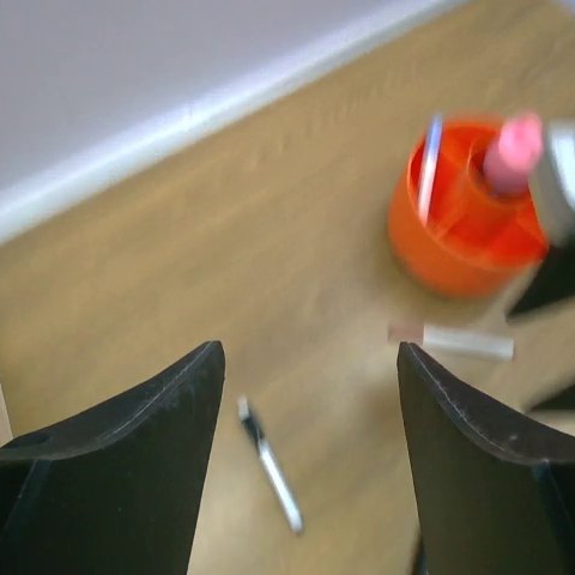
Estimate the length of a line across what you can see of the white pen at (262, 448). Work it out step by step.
True size: about 11.9 cm
Opposite edges: (239, 400), (301, 531)
Apparent size = sqrt((301 - 239)^2 + (531 - 400)^2) = 145 px
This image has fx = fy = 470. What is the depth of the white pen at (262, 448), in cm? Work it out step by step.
Distance from the camera = focal length * true size / apparent size = 470 * 11.9 / 145 = 38.6 cm
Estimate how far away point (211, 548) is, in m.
0.371
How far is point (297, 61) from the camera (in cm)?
57.0
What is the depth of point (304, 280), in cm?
46.3
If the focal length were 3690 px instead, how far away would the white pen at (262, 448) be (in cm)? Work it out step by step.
Distance from the camera = focal length * true size / apparent size = 3690 * 11.9 / 145 = 302.8 cm
